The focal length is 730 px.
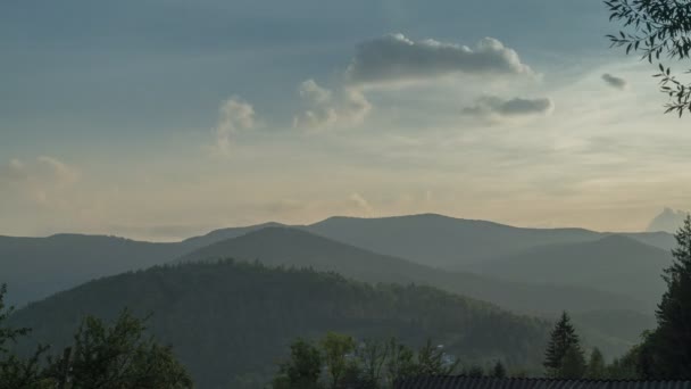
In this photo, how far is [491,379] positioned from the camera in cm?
3234

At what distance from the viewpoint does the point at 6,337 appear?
19.9 metres

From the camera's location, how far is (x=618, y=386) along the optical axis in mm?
29750

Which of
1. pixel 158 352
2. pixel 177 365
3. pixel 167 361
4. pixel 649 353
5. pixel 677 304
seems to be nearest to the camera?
pixel 158 352

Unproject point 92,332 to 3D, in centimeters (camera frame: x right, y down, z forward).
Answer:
(-896, 489, 2575)

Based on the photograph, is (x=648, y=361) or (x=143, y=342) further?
(x=648, y=361)

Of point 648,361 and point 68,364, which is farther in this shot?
point 648,361

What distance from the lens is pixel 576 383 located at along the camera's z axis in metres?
30.8

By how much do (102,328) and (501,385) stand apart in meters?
16.7

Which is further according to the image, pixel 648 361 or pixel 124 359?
pixel 648 361

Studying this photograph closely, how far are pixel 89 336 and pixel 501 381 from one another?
1735 cm

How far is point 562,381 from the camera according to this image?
31.2 meters

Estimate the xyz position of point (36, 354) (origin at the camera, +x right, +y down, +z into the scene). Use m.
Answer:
(-8.83, 4.57, 20.81)

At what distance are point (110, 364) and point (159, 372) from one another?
207 cm

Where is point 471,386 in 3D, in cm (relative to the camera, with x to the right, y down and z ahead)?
(554, 845, 3209)

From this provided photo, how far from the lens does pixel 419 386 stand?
33031 millimetres

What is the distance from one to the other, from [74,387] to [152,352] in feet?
12.6

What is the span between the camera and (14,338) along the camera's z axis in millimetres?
19219

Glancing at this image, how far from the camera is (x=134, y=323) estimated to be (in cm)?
2603

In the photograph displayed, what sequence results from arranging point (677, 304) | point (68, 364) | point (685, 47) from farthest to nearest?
point (677, 304) → point (68, 364) → point (685, 47)

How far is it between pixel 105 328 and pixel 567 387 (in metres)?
18.7

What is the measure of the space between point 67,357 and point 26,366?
3.89 ft

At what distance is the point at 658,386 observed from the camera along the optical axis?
29172 millimetres
